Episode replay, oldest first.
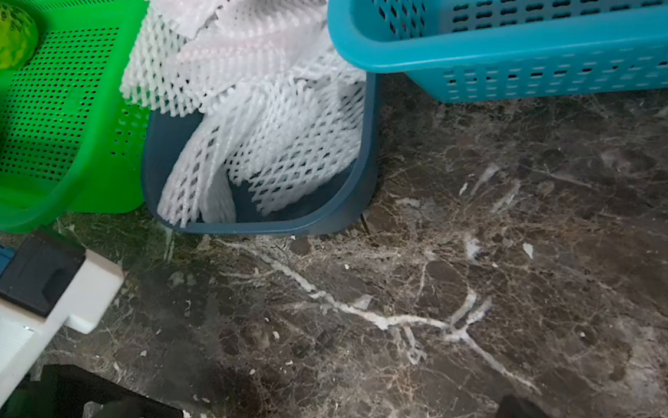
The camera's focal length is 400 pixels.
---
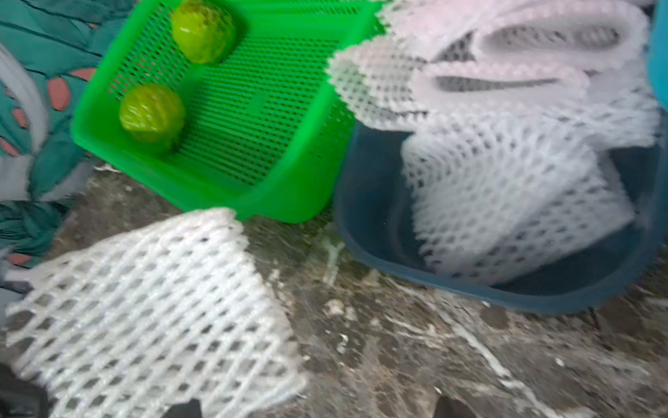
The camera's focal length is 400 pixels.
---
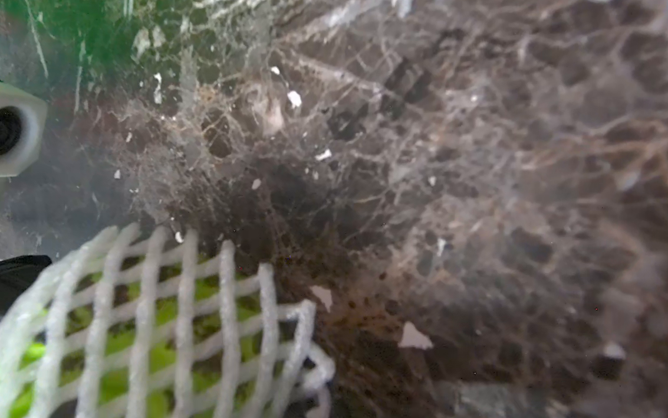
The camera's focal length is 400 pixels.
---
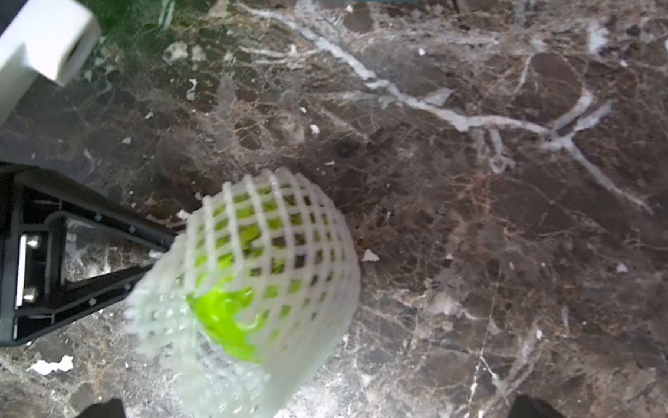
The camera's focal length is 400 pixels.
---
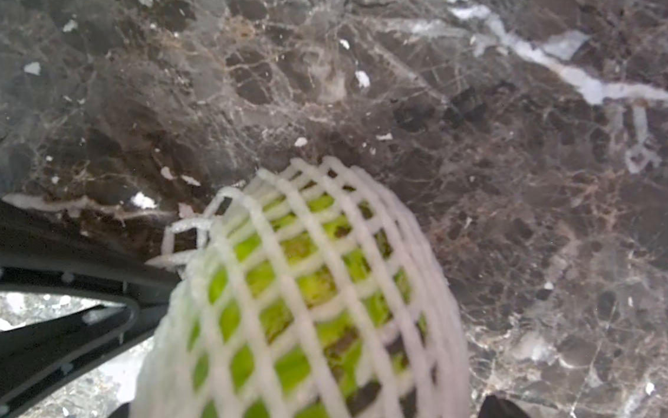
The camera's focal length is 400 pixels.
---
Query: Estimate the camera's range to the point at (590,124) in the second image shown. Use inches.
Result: 8
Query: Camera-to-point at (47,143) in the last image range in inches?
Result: 5
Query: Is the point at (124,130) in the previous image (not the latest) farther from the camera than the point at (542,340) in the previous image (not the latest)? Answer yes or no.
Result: Yes
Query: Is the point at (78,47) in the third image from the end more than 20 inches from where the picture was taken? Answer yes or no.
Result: No
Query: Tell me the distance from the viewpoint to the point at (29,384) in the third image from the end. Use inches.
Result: 3
